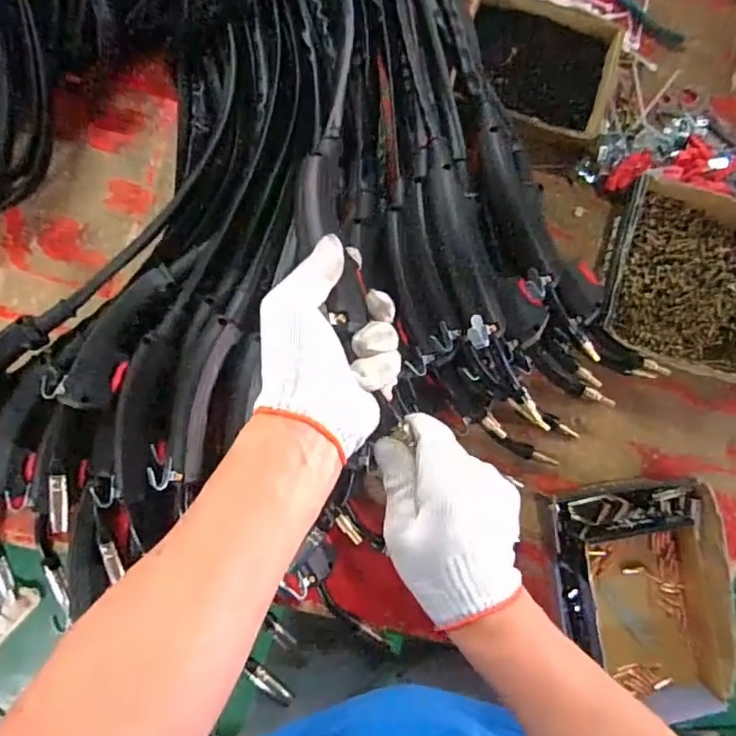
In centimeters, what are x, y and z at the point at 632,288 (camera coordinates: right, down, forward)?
(30.3, -9.1, 63.7)

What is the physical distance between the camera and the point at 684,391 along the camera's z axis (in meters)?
0.656

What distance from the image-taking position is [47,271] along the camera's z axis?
0.660 m

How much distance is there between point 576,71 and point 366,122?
0.888 ft

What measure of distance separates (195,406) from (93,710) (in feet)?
1.000

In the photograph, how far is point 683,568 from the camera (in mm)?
606

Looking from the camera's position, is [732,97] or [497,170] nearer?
[497,170]

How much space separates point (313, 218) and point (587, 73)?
45.0cm

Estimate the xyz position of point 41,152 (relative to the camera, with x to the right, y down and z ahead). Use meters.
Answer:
(-0.343, -0.228, 0.643)

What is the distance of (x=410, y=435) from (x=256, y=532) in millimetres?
123

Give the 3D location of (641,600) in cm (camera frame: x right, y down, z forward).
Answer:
(30.4, 25.7, 61.1)

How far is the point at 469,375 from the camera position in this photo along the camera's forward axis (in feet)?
1.887

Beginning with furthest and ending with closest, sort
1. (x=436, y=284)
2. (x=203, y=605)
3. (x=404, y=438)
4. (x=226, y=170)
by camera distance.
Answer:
(x=226, y=170)
(x=436, y=284)
(x=404, y=438)
(x=203, y=605)

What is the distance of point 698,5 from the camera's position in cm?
68.2

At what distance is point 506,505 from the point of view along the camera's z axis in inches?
16.20

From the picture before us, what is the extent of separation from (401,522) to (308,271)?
0.588ft

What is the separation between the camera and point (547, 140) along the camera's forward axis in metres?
0.650

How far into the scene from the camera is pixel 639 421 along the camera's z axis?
657 mm

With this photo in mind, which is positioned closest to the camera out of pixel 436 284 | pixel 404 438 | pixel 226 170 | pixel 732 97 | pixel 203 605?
pixel 203 605

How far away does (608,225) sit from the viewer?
66.1 centimetres

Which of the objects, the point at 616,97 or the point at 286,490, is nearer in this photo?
the point at 286,490

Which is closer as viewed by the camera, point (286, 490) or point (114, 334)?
point (286, 490)

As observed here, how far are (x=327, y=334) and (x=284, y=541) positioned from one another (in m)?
0.131
